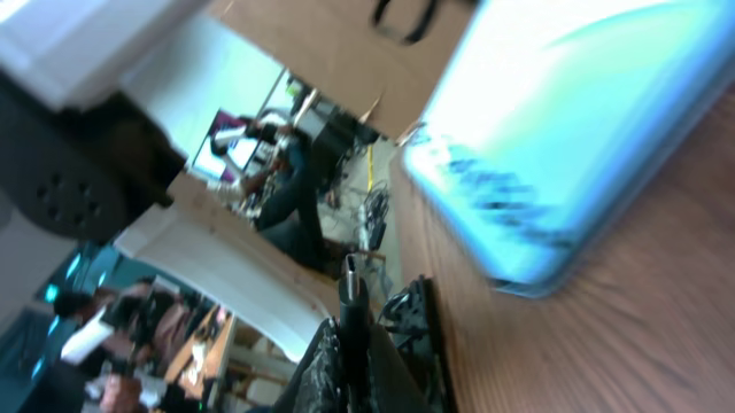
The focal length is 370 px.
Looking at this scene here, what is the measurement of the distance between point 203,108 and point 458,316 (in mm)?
3764

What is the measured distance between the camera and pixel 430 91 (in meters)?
0.813

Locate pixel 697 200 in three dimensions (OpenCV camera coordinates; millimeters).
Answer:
(267, -4, 295)

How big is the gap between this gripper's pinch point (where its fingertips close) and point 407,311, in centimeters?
44.3

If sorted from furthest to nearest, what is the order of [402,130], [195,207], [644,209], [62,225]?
[402,130] → [644,209] → [195,207] → [62,225]

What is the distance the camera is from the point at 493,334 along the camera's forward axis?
0.401 m

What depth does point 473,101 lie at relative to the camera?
0.336 feet

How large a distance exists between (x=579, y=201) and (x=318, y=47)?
2.572ft

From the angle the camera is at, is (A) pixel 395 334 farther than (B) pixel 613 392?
Yes

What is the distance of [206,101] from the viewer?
361.9cm

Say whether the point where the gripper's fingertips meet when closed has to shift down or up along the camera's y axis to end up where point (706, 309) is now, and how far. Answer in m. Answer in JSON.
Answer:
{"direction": "down", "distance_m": 0.038}

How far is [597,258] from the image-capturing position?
34.2 centimetres

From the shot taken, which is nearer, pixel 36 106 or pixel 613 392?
pixel 36 106

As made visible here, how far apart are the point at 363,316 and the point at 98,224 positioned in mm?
218

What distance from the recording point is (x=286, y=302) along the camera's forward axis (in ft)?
1.021

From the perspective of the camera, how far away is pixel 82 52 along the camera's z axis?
197mm

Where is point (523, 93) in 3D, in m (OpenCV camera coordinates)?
(0.036, -0.026, 0.085)

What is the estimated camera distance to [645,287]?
0.297 m

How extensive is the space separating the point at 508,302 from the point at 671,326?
151 mm

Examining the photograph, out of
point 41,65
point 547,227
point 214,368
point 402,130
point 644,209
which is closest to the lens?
point 547,227

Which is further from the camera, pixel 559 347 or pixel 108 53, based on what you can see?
pixel 559 347

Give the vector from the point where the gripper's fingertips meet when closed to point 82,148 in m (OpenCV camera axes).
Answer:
(-0.161, -0.067, 0.116)

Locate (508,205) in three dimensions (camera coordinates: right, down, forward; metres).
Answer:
(0.030, 0.000, 0.076)

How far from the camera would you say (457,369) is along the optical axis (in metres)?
0.419

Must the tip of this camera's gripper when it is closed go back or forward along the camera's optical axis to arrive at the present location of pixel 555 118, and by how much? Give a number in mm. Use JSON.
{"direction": "back", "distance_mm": 22}

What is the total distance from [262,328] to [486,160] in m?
0.280

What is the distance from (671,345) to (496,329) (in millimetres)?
160
